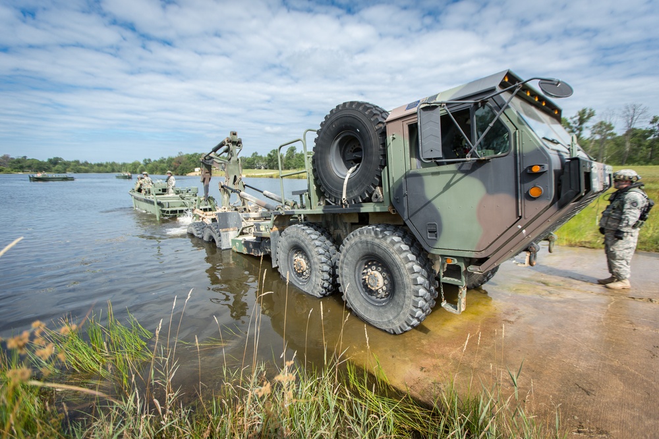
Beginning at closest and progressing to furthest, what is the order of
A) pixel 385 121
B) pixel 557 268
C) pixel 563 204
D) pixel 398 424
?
pixel 398 424 < pixel 563 204 < pixel 385 121 < pixel 557 268

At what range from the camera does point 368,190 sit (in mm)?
4211

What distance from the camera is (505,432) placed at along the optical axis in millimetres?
1976

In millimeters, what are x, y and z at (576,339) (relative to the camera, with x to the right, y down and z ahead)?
(2895, 1415, 3547)

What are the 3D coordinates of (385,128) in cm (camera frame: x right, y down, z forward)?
(75, -123, 405)

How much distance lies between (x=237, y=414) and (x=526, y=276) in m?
5.83

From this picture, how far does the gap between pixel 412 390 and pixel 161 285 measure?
5.44 m

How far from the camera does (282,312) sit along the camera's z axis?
4898mm

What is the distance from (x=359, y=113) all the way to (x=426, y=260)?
2.21 m

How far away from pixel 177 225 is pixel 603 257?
16.2 m

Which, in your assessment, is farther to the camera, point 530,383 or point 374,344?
point 374,344

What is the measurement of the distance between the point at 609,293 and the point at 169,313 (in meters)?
6.95

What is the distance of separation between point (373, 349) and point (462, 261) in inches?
58.5

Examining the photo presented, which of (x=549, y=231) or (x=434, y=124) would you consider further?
(x=549, y=231)

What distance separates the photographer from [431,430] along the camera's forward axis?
7.25 ft

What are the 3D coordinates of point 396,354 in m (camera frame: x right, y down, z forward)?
(0.77, 1.56, 3.48)

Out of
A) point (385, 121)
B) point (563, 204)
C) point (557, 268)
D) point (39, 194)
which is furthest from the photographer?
point (39, 194)

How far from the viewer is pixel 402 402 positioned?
269 centimetres

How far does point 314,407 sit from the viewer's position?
86.4 inches

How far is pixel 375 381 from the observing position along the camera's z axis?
3025mm

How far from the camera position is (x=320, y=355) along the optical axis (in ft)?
11.9

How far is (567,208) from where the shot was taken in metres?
2.94

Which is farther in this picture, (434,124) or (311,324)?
(311,324)
